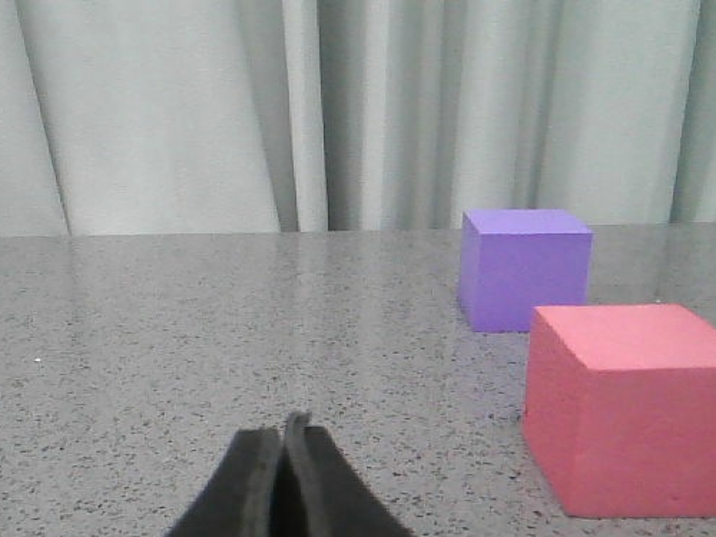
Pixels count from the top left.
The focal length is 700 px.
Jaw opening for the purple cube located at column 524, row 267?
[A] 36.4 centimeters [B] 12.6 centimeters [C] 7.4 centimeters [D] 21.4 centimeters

C

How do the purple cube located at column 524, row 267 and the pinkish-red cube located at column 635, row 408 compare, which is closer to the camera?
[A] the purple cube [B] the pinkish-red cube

B

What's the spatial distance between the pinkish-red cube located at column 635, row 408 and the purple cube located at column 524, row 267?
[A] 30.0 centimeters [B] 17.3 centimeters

B

